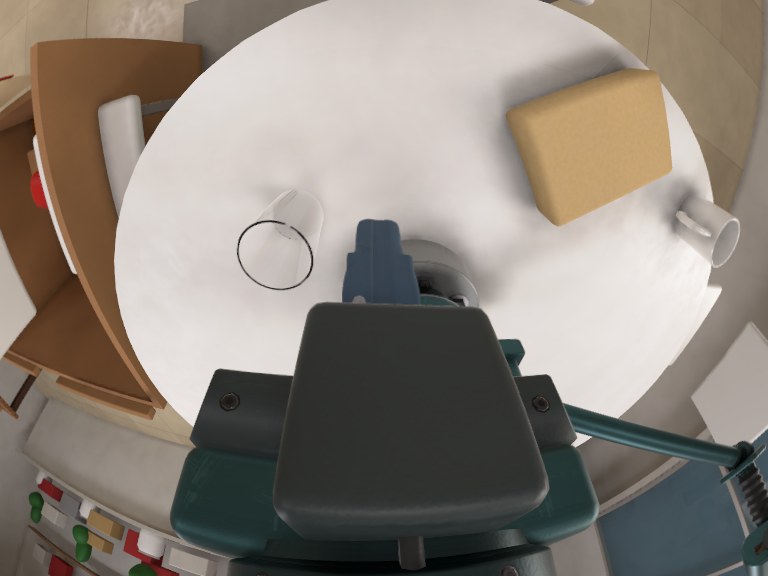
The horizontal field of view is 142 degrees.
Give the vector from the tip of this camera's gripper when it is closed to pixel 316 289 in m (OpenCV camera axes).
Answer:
(-0.078, 0.031, 0.203)

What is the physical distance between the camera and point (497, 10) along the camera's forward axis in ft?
0.62

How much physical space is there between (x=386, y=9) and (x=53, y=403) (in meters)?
5.00

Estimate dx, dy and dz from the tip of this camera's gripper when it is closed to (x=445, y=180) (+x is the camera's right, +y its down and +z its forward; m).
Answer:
(0.065, -0.078, 0.127)

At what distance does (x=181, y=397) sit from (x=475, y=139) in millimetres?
687

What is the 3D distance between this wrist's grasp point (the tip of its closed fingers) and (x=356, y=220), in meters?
0.16

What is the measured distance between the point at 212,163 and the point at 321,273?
17.6cm

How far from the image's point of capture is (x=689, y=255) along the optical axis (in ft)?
1.12

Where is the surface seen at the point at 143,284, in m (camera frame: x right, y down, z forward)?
(-0.350, -0.005, 0.358)

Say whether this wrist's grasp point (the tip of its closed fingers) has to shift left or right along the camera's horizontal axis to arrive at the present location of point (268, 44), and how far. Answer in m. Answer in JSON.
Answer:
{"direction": "left", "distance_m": 0.101}

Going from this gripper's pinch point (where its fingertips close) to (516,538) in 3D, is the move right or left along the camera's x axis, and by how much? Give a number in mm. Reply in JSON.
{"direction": "right", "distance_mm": 25}

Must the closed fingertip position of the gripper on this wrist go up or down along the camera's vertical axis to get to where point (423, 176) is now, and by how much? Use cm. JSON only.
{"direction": "up", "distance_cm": 8.0}

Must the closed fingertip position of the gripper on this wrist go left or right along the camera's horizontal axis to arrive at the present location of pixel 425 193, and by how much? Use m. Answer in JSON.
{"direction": "right", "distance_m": 0.045}

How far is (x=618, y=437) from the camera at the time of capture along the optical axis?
0.23 meters

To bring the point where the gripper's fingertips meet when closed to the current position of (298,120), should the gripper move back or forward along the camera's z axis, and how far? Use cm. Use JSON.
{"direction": "forward", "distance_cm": 8.8}

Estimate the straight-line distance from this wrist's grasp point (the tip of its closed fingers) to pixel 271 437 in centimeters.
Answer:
13.0

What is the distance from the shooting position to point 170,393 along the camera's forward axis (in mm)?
522

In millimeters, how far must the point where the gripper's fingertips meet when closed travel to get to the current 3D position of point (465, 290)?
178

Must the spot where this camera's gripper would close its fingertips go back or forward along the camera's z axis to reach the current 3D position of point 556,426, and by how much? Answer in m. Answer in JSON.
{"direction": "back", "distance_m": 0.111}

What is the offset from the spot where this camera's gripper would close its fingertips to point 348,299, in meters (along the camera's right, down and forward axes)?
(-0.008, 0.033, -0.063)
